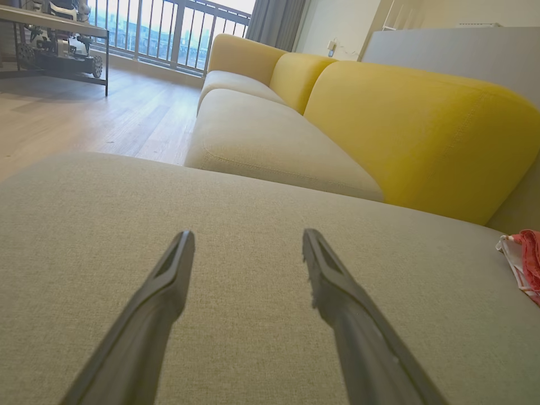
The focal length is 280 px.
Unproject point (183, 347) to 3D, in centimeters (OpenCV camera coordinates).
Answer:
(-6.4, 10.8, 19.4)

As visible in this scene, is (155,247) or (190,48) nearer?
(155,247)

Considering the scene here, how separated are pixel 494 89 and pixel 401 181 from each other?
1.014 feet

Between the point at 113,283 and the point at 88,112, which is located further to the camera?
the point at 88,112

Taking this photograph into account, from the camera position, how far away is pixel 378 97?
3.437 feet

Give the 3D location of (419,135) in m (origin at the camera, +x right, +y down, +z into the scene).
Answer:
(0.421, -0.189, 0.815)

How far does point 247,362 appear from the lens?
202mm

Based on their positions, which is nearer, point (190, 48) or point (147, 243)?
point (147, 243)

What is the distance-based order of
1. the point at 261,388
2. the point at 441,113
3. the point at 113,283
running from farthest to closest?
the point at 441,113 > the point at 113,283 > the point at 261,388

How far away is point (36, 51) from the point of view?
6.892 feet

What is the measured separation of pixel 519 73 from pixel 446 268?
2.805 ft

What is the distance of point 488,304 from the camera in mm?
359

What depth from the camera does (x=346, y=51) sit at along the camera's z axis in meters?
2.05

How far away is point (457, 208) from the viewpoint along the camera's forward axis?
2.691 feet

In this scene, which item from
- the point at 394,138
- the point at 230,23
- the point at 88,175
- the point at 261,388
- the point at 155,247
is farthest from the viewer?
the point at 230,23

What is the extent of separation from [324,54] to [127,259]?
264.6 centimetres

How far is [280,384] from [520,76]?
3.746ft

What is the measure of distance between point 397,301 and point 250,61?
9.299 feet

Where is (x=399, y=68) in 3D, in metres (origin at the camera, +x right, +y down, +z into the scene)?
(0.479, -0.497, 1.075)

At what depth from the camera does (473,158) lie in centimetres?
75.2

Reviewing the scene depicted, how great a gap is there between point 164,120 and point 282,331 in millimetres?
2011

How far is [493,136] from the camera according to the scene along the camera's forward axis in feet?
2.39

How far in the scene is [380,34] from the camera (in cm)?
170.0
